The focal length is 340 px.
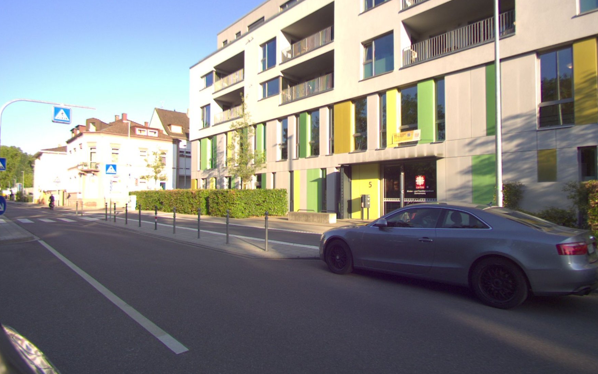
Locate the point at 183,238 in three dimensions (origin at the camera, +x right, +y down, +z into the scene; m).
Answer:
(-4.46, 1.90, 13.17)

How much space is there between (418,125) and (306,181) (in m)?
8.02

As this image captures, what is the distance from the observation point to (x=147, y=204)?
30655mm

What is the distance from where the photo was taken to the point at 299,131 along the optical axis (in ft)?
73.7

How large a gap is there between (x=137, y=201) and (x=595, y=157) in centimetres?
3315

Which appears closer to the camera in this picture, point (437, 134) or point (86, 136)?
point (437, 134)

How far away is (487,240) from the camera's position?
4.50 metres

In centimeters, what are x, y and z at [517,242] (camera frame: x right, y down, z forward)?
(280, 69, 432)

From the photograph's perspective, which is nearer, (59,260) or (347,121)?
(59,260)

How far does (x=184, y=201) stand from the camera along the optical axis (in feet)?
82.2

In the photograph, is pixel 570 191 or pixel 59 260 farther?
pixel 570 191

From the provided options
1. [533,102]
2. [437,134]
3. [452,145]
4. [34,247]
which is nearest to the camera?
[34,247]

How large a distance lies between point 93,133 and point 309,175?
36.9 metres

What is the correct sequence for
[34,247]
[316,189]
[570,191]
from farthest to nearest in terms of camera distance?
1. [316,189]
2. [34,247]
3. [570,191]

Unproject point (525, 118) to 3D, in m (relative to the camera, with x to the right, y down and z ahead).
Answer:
(8.77, -2.57, 13.06)

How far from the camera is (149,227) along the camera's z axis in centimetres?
1772

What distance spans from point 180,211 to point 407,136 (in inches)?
685

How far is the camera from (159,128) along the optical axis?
55692 millimetres

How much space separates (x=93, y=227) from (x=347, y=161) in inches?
568

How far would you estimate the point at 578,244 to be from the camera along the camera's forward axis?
13.0 ft

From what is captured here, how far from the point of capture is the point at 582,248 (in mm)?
3987

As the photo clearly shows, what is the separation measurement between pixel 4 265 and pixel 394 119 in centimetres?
1577

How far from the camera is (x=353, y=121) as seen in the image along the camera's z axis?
774 inches
